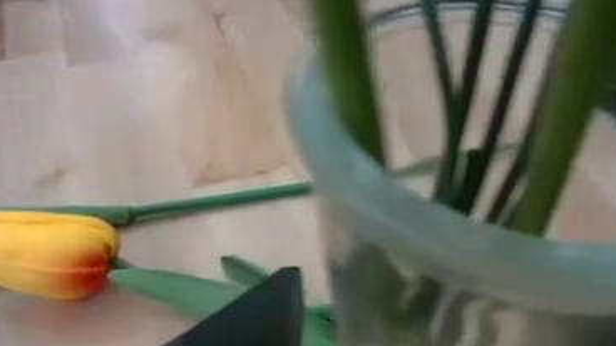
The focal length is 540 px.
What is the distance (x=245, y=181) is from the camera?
0.846 ft

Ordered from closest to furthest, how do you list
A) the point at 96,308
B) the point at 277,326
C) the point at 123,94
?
the point at 277,326 < the point at 96,308 < the point at 123,94

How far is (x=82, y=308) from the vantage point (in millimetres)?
212

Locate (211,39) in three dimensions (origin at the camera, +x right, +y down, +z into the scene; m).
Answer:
(-0.058, -0.082, 0.349)

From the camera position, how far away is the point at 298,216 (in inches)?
9.58

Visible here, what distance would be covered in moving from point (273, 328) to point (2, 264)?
0.144 meters

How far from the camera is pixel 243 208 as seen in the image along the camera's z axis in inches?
9.71

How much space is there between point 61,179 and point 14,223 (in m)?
0.066

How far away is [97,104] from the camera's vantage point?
303mm

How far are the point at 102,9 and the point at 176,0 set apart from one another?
4.7 centimetres

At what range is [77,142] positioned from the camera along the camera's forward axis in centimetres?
28.0

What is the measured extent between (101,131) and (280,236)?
0.115m

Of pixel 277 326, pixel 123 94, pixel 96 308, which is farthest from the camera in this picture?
pixel 123 94

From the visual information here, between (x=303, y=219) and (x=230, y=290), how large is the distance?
2.38 inches

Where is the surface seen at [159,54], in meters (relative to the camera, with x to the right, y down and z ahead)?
(-0.087, -0.070, 0.338)

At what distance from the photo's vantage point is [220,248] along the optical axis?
0.233 m

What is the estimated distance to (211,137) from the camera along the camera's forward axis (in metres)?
0.280

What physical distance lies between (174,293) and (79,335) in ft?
0.139

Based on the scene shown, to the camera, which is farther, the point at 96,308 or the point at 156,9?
the point at 156,9

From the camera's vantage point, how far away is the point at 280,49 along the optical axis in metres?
0.340

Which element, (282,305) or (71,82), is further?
(71,82)

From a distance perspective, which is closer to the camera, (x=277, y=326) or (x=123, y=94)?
(x=277, y=326)

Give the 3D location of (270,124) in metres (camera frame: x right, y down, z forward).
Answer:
(-0.018, -0.025, 0.287)
